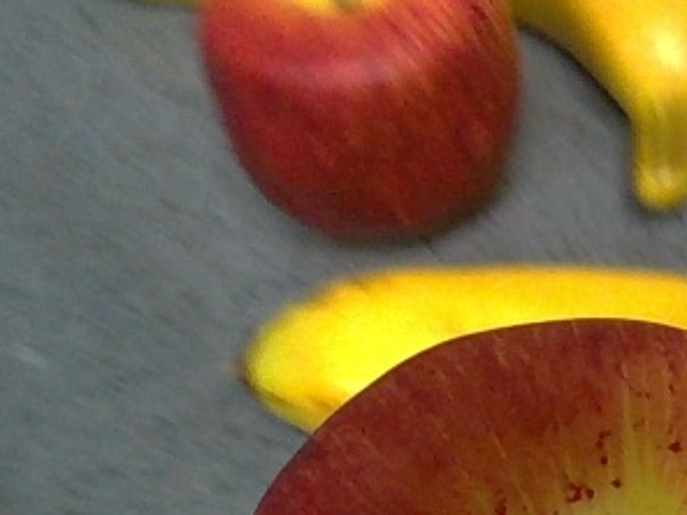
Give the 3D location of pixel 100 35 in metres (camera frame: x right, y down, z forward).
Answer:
(-0.068, -0.062, 0.287)

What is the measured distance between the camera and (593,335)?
0.238ft

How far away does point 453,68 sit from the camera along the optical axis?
18.2cm

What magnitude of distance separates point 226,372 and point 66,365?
3.8 cm

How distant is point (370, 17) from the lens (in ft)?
0.59

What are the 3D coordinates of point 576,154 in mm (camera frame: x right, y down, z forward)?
(59, -26, 233)

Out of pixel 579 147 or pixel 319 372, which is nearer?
pixel 319 372

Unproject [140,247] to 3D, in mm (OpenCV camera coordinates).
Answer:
(-49, -2, 240)

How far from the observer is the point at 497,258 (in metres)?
0.22

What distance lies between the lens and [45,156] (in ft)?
0.86

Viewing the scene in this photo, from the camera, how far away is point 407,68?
0.18m

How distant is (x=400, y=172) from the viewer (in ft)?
0.63

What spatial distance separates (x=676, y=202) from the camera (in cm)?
21.3

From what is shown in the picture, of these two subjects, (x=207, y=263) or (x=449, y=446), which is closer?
(x=449, y=446)

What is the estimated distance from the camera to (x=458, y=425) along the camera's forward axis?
0.231 ft

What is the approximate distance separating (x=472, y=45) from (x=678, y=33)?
0.197ft

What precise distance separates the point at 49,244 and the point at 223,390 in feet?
0.21

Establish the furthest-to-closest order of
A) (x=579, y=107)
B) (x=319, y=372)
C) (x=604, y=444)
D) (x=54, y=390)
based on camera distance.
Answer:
(x=579, y=107), (x=54, y=390), (x=319, y=372), (x=604, y=444)

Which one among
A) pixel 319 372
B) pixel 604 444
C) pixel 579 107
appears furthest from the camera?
pixel 579 107

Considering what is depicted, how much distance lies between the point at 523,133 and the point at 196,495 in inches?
4.74

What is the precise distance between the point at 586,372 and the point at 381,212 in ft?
0.43

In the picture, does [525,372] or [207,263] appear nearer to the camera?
[525,372]
